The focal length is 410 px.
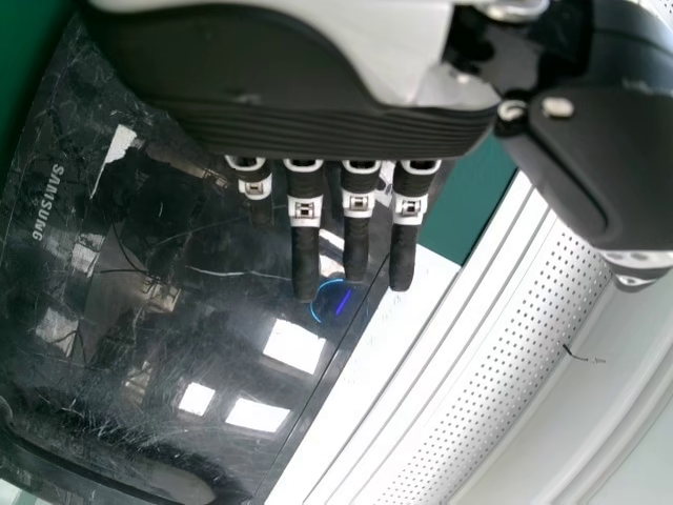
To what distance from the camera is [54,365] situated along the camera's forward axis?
0.735ft

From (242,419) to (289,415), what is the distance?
0.109 ft

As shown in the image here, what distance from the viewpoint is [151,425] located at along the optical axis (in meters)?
0.250

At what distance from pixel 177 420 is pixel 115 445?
5.9cm

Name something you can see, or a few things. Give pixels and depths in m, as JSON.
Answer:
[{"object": "dark door", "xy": [201, 285], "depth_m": 0.232}]

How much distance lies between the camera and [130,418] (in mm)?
245

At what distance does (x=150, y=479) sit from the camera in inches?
10.18

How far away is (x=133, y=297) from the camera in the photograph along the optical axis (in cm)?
22.4

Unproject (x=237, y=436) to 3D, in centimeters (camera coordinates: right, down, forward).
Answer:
(-7.7, 14.0, 26.4)

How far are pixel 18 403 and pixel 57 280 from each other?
114 millimetres

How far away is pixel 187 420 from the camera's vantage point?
0.254 metres

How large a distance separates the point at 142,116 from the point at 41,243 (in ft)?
0.329

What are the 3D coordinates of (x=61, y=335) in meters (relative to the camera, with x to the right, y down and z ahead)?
(-0.183, 0.061, 0.220)

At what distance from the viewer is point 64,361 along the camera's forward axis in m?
0.225

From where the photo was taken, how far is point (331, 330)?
10.05 inches
